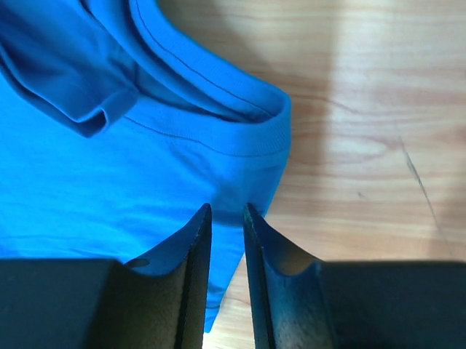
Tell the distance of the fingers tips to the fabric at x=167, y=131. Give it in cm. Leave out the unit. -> 5.1
